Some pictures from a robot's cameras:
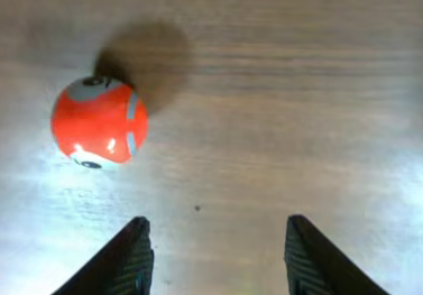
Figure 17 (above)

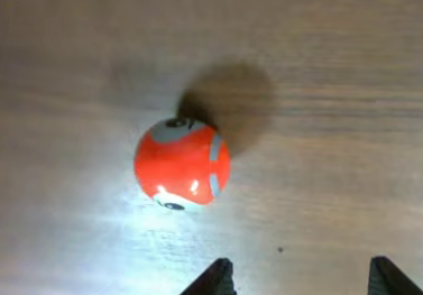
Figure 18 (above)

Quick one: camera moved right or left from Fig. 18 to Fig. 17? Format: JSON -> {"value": "right"}
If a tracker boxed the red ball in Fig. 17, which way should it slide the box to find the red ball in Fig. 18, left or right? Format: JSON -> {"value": "right"}
